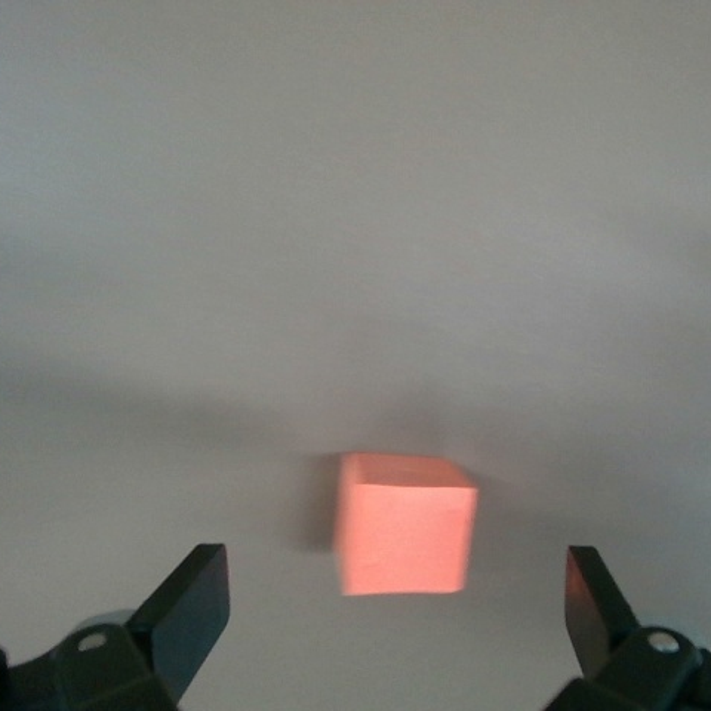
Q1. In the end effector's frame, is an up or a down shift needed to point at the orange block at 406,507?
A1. down

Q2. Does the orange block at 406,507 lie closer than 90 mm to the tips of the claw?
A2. no

